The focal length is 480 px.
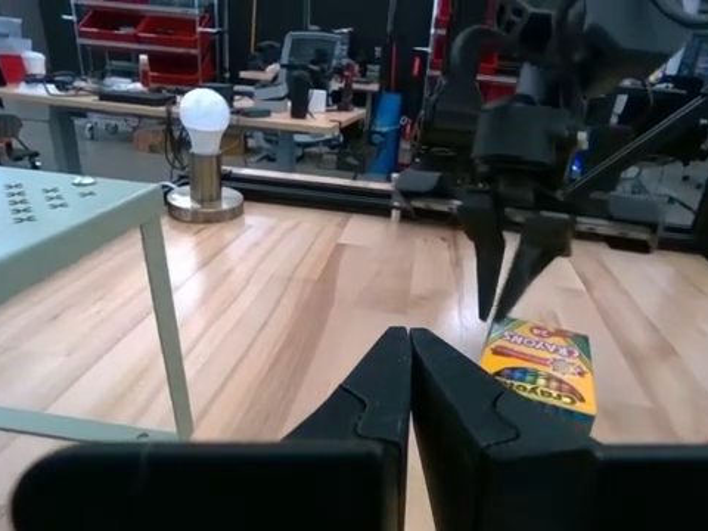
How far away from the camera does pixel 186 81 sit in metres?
3.979

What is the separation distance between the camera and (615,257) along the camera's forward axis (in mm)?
593

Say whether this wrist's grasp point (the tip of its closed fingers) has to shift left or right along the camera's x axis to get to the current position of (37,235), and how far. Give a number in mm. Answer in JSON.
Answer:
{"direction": "left", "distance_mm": 112}

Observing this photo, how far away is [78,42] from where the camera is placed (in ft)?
13.231

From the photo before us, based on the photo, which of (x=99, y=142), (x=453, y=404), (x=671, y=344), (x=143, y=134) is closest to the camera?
(x=453, y=404)

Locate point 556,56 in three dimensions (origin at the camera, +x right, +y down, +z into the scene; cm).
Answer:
(13.6, -14.0, 31.7)

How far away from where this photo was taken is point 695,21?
273 mm

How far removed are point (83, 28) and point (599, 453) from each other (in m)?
5.029

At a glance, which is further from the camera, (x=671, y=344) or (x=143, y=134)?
(x=143, y=134)

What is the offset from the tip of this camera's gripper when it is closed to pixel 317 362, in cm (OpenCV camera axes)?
(-3.9, 5.1, 24.5)

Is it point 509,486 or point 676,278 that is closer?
point 509,486

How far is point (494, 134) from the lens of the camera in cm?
30.0

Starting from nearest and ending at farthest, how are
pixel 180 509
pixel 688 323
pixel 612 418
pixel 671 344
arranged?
pixel 180 509
pixel 612 418
pixel 671 344
pixel 688 323

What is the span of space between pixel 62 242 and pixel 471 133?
21.00 inches

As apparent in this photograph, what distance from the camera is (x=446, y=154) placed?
63.2 cm

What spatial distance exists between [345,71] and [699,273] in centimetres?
219.3

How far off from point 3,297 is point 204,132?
0.485 meters

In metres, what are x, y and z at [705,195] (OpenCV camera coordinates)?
(0.455, -0.091, 0.600)

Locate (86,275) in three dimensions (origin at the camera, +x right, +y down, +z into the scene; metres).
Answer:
(-0.254, 0.009, 0.458)

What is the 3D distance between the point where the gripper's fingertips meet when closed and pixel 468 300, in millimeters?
364

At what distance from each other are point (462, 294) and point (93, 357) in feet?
1.052

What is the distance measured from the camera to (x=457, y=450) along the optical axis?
0.068 m

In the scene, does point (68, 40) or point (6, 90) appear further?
point (68, 40)

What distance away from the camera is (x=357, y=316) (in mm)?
420

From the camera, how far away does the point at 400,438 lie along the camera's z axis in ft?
0.199

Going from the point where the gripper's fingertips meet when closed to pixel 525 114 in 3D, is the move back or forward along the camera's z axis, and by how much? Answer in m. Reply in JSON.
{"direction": "forward", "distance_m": 0.180}

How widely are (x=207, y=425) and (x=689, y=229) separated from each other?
661mm
